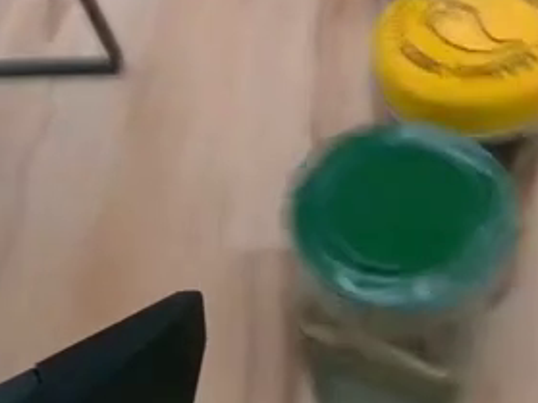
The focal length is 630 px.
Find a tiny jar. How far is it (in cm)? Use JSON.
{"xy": [477, 45], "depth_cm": 14.1}
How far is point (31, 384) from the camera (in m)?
0.070
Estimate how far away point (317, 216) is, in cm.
12.1
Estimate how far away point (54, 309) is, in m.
0.238
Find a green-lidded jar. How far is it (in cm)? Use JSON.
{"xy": [403, 205], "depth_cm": 12.2}
